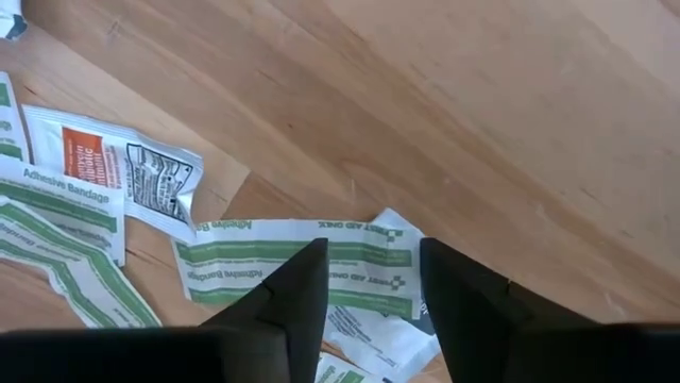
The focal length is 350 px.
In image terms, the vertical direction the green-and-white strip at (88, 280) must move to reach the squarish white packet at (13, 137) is up.
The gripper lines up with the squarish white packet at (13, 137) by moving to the left.
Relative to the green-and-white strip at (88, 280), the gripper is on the right.
